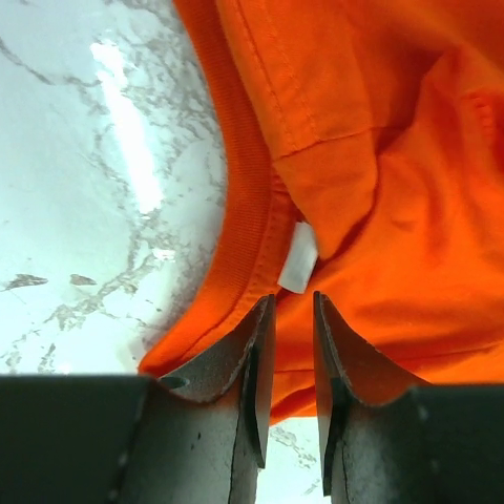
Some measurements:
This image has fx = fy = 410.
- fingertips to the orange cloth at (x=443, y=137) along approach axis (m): 0.042
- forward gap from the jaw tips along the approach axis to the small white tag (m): 0.014
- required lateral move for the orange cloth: right
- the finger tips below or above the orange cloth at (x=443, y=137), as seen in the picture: below
